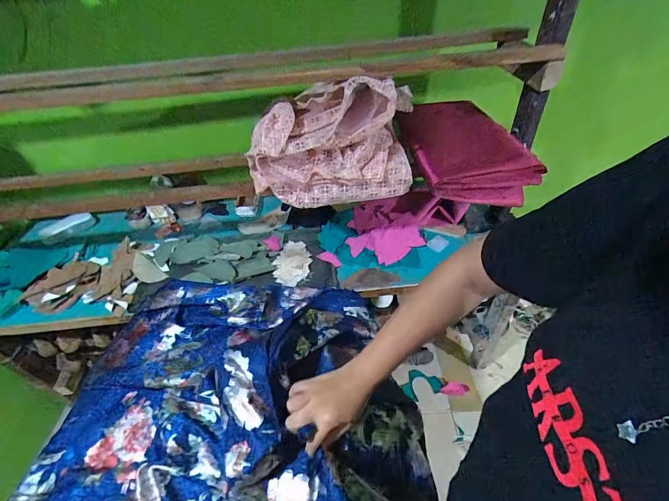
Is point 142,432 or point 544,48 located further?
point 544,48

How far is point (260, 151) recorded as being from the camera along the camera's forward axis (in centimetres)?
61.0

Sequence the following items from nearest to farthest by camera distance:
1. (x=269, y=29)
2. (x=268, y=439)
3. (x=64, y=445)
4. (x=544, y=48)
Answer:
1. (x=268, y=439)
2. (x=64, y=445)
3. (x=544, y=48)
4. (x=269, y=29)

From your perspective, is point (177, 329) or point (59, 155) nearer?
point (177, 329)

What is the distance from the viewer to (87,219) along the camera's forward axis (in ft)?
3.412

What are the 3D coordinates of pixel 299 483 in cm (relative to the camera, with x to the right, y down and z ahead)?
(-4.8, 31.8, 46.7)

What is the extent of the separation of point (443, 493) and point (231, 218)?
107.6cm

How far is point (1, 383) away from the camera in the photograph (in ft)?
3.360

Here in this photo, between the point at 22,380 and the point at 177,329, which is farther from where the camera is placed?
the point at 22,380

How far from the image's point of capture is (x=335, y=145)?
666mm

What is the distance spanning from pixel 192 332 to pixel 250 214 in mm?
514

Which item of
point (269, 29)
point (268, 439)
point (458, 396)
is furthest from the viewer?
point (458, 396)

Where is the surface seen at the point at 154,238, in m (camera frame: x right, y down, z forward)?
(-0.546, -0.035, 1.037)

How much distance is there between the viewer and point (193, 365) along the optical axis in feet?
1.955

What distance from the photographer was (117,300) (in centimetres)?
84.4

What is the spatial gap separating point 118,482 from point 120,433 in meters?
0.072

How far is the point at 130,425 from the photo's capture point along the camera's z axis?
557 mm

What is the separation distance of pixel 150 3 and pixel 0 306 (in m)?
0.832

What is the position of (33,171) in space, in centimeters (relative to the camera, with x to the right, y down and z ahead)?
(-91.1, -24.0, 103.4)

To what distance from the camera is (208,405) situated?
53.8 cm

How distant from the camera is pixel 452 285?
40.9 cm

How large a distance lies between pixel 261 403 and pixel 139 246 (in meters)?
0.710

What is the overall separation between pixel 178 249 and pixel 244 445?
0.627 meters
